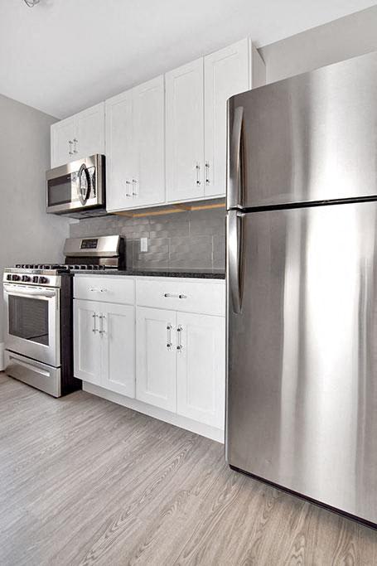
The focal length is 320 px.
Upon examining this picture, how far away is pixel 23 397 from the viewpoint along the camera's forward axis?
92.1 inches

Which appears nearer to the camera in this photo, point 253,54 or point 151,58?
point 253,54

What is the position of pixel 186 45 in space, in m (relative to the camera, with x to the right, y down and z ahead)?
(-0.01, -1.57, 2.12)

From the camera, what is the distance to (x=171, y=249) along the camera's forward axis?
2.57 m

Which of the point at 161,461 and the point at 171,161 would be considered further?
the point at 171,161

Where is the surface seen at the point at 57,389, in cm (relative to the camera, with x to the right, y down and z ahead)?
(-95, 77, 231)

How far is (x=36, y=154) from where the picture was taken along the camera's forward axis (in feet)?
10.1

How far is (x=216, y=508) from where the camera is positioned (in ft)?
4.26

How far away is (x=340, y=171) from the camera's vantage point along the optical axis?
113 centimetres

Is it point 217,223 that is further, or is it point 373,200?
point 217,223

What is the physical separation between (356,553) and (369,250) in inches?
41.0

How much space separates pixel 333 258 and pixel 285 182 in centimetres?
34

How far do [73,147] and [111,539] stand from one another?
2.77 meters

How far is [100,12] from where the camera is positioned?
1838 millimetres

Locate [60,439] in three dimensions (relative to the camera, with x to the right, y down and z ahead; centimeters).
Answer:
(-72, 88, 179)

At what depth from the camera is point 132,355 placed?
79.5 inches

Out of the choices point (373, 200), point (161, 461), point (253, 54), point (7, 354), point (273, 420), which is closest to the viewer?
point (373, 200)

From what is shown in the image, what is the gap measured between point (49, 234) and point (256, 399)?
269 cm

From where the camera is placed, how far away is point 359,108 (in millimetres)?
1098

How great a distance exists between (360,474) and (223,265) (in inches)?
58.4

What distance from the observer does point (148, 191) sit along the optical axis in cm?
231

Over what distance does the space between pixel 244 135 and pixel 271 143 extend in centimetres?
13

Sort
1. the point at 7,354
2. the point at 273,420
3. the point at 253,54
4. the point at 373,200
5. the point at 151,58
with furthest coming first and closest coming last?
1. the point at 7,354
2. the point at 151,58
3. the point at 253,54
4. the point at 273,420
5. the point at 373,200
